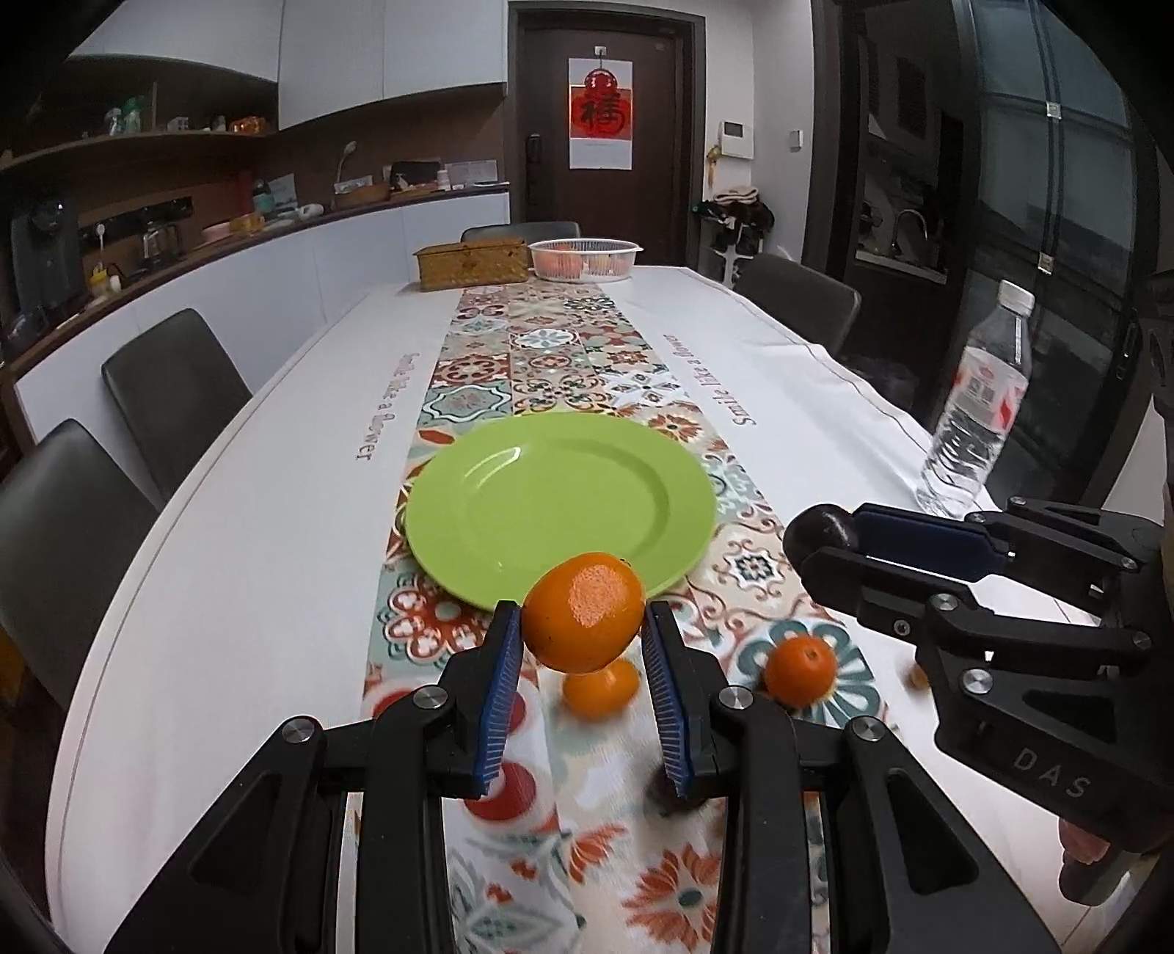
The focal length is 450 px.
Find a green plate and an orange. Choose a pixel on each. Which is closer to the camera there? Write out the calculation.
Green plate: pixel (532, 492), depth ≈ 33.8 cm
Orange: pixel (585, 610), depth ≈ 10.8 cm
Comparison: 10.8 < 33.8
Closer to the camera: orange
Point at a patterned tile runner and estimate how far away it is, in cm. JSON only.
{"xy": [569, 859], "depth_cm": 15.0}
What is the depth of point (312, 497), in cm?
34.4
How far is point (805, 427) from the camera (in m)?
0.43
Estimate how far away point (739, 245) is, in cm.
181.6
